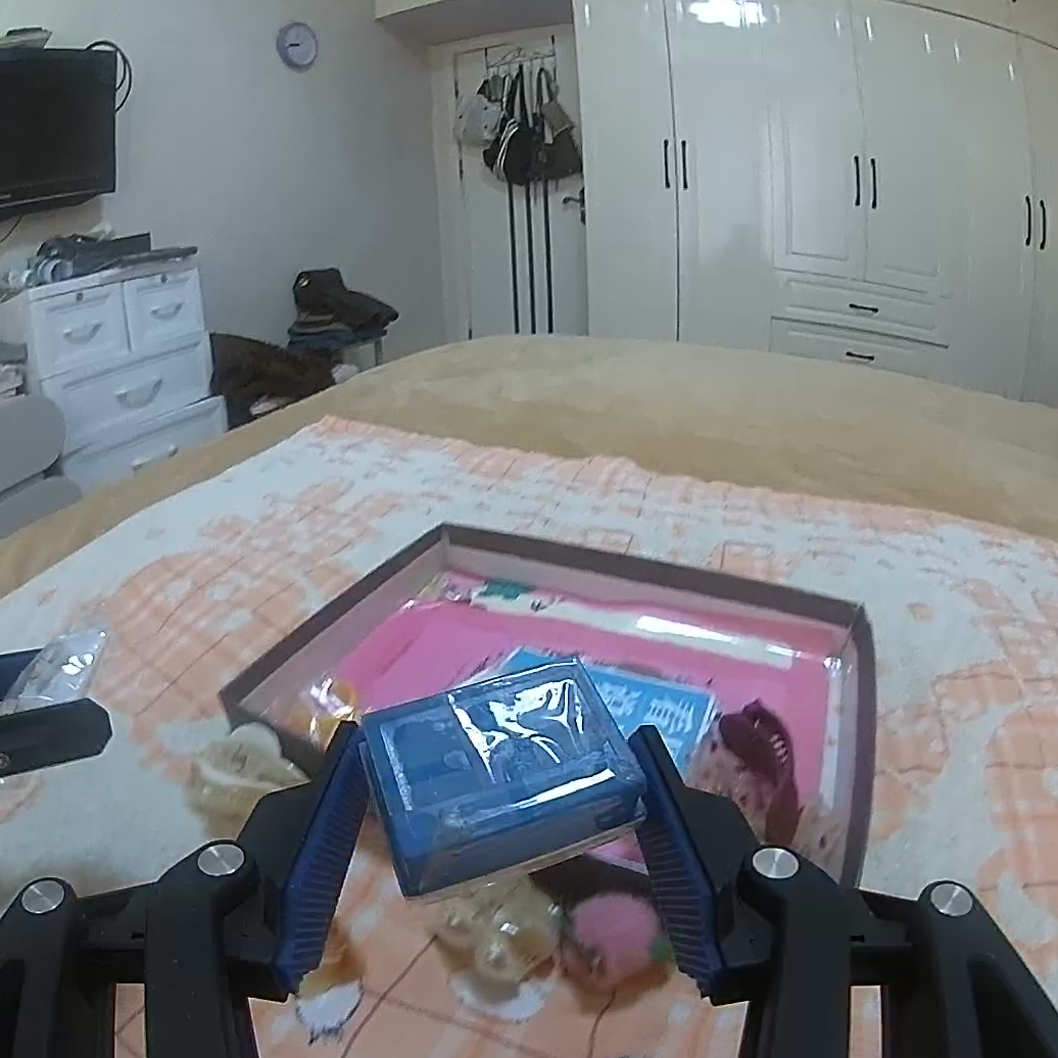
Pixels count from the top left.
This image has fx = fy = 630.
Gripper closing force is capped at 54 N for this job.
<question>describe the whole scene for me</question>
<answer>It's a bedroom with white wardrobes, a white drawer unit, a wall-mounted TV and bags hanging on a door. In front, a bed is covered with a tan cover and a peach and white blanket. A shallow open box with a pink interior and some small items sit on the blanket, and a black gripper holds a blue wrapped box above them.</answer>
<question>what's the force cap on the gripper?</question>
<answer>54 N</answer>
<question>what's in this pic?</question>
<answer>A gripper holding a small blue plastic-wrapped box over an open shallow box on a bed, with a bedroom behind it.</answer>
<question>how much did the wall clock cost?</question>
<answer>can't tell from a photo</answer>
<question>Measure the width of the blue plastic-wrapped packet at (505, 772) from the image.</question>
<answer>Around 41 millimetres.</answer>
